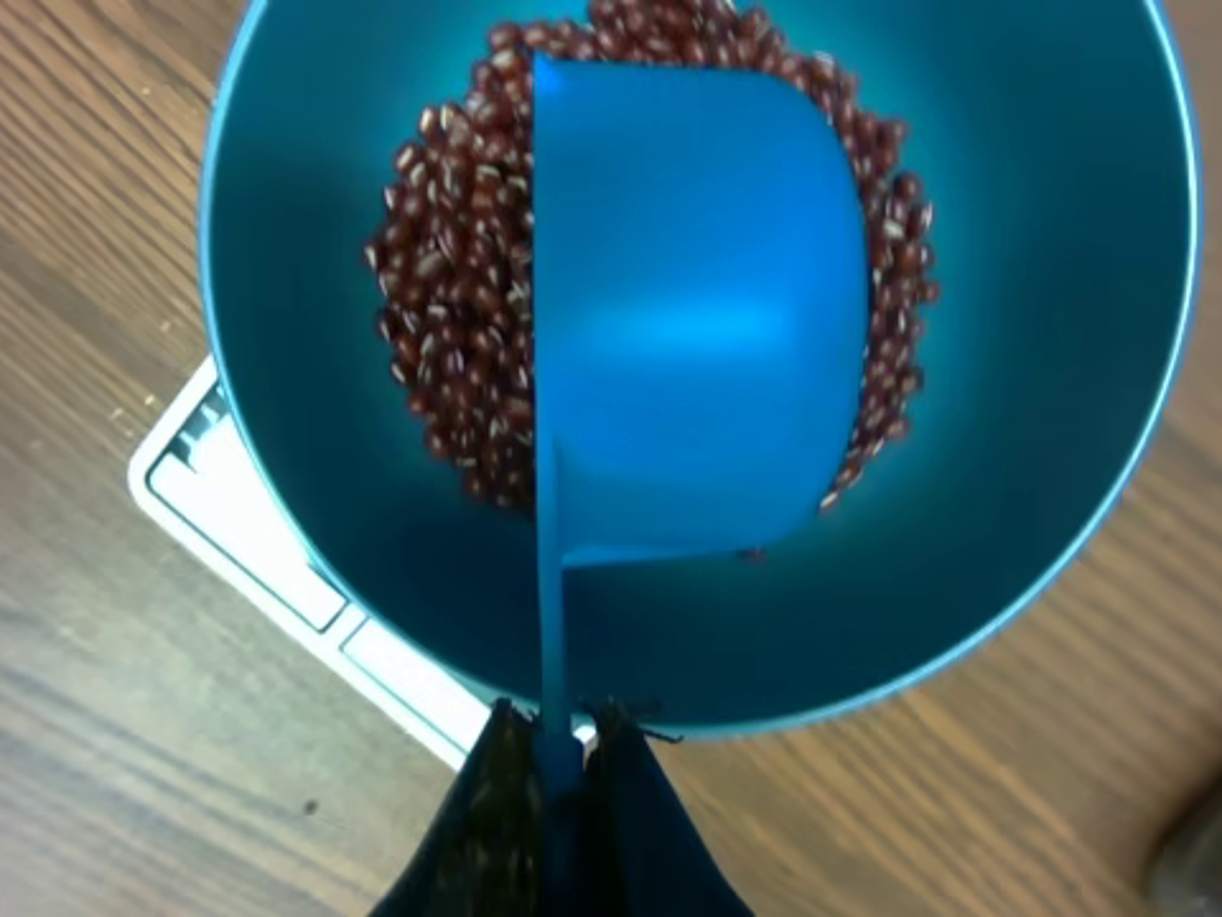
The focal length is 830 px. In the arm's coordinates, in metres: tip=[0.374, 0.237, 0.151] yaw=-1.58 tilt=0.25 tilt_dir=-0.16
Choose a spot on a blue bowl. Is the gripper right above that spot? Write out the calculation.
Blue bowl: pixel (1037, 92)
Where the gripper would land: (570, 475)
Gap right in the picture ≈ 0.086 m
Gap up in the picture ≈ 0.090 m
Picture right, in the arm's axes = (cos(yaw), sin(yaw)) = (cos(-1.58), sin(-1.58)) = (-0.009, -1.000)
Picture up, in the arm's axes = (-sin(yaw), cos(yaw)) = (1.000, -0.009)
Move = gap right · picture right + gap up · picture up = 0.086 · (-0.009, -1.000) + 0.090 · (1.000, -0.009) = (0.089, -0.087) m
Goal = tip + move = (0.374, 0.237) + (0.089, -0.087) = (0.463, 0.150) m
Distance to move = √(0.089² + (-0.087)²) = 0.124 m
Lined up (within 0.02 m)? 0.124 ≥ 0.02, so no
